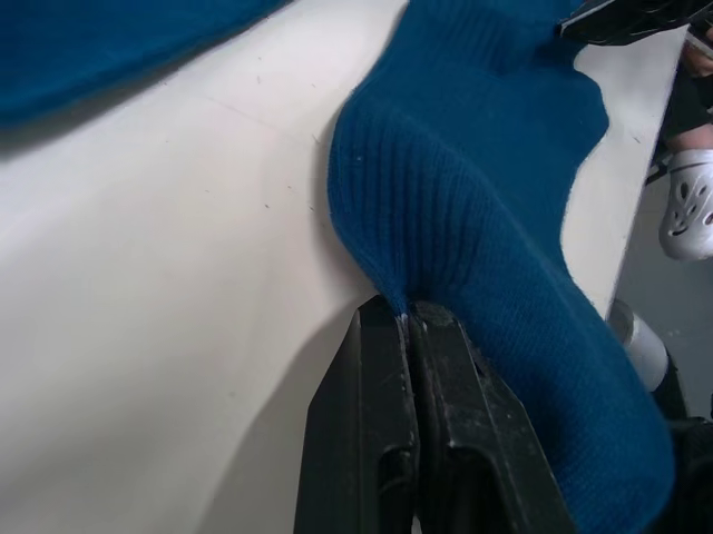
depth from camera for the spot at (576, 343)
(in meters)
0.09

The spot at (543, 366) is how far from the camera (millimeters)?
87

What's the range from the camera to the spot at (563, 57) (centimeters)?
17

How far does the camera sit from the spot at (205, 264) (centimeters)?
9

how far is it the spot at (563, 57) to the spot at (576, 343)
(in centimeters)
13

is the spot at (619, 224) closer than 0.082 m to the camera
no

